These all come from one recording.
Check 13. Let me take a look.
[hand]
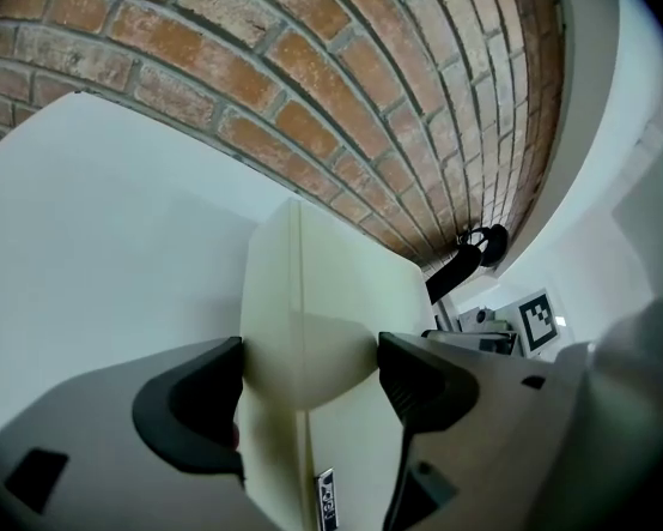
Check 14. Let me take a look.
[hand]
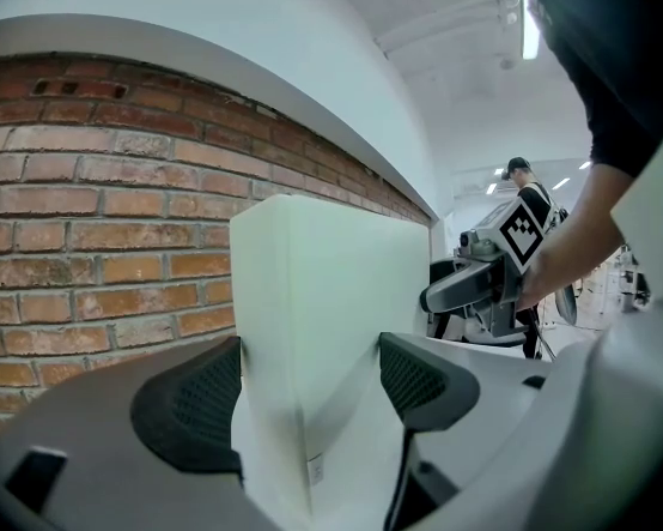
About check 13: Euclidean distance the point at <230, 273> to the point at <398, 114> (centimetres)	32.5
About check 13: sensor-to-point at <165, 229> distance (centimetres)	12.2
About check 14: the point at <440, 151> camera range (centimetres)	229.2
